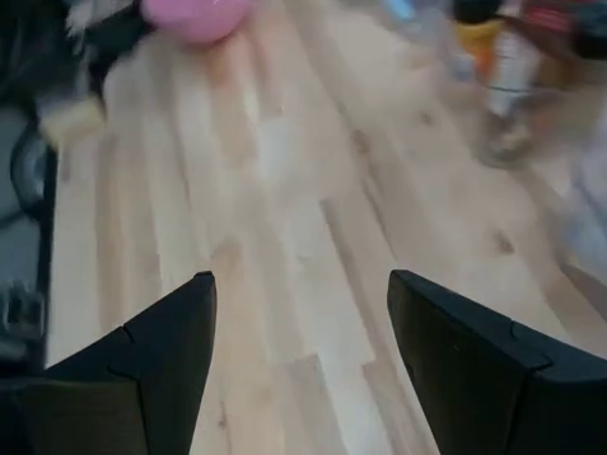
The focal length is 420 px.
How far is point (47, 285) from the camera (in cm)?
47.1
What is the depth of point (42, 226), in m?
0.518
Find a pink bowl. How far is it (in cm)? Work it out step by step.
Pixel: (200, 18)
Opposite edges: (149, 20), (241, 20)
Size in the image = 241 - 149 = 92 px
Actual size ≈ 11.8 cm
Depth = focal length * actual size / size in the image = 420 * 11.8 / 92 = 53.9 cm
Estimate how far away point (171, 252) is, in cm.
43.5
